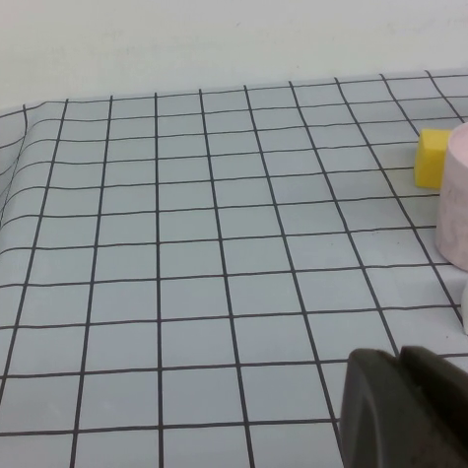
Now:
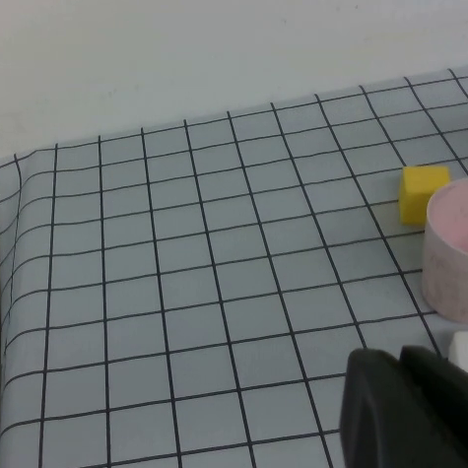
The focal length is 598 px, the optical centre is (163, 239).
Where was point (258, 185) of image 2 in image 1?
[269, 146]
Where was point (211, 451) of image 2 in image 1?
[196, 369]
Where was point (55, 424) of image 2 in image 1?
[30, 332]
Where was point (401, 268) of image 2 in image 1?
[414, 223]
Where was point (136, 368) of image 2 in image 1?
[124, 290]
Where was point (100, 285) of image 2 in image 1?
[96, 216]
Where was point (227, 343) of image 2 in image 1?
[223, 275]
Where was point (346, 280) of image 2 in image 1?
[354, 230]
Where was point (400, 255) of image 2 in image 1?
[413, 213]
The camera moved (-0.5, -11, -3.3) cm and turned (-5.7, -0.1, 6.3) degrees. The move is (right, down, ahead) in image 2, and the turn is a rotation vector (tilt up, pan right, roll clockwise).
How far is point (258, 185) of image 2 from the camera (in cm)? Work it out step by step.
In image 1: (269, 146)
Lens distortion: small
Corrected for the turn = (269, 146) rotated by (5.7, 0.1, -6.3) degrees = (258, 72)
Shift in y = 72 − 185 = -113 px
Pixels from centre = 72 − 239 = -167 px
Depth = (focal length × move down − pixels from centre × move ahead) / shift = (598 × (-11) − (-167) × (-3.3)) / (-113) = (-6578 − 551.1) / (-113) = -7129.1 / (-113) = 63.1 cm
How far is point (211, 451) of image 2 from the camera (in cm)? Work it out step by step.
In image 1: (196, 369)
Lens distortion: small
Corrected for the turn = (196, 369) rotated by (5.7, 0.1, -6.3) degrees = (207, 304)
Shift in y = 304 − 451 = -147 px
Pixels from centre = 304 − 239 = 65 px
Depth = (focal length × move down − pixels from centre × move ahead) / shift = (598 × (-11) − 65 × (-3.3)) / (-147) = (-6578 − (-214.5)) / (-147) = -6363.5 / (-147) = 43.3 cm
